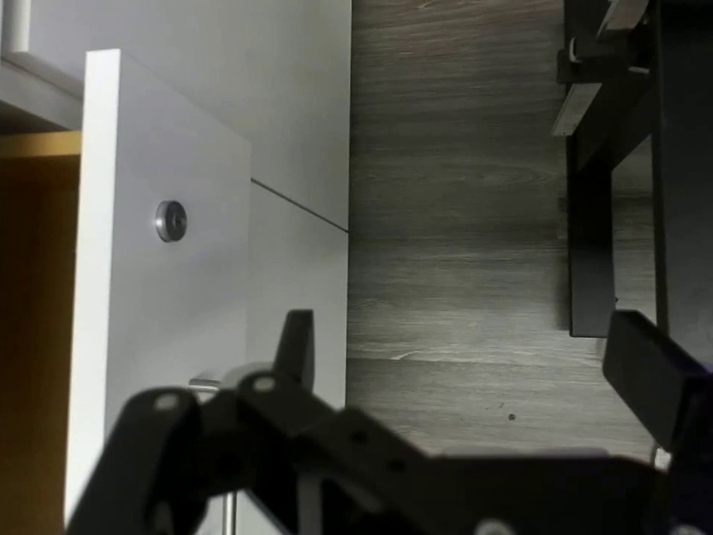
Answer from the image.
Would pixel [531, 242] be more than 40 centimetres from the camera in this shot? (Y/N)
=> Y
Estimate the camera's range to pixel [132, 499].
=> 8.3 centimetres
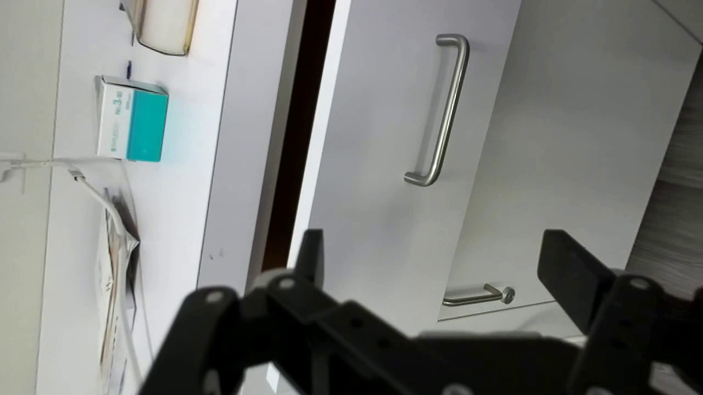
Would pixel [80, 226] be more than 32 centimetres from the camera in this shot? (Y/N)
=> Y
Estimate the camera's range to pixel [56, 261].
=> 76.7 centimetres
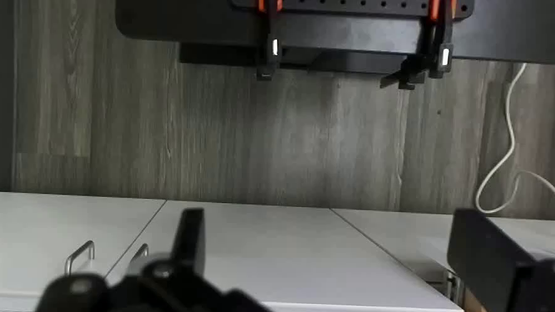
Would pixel [111, 286] be more than 9 centimetres from the camera in this shot? (Y/N)
=> Y
Estimate the camera's range to pixel [347, 207].
=> 137.5 centimetres
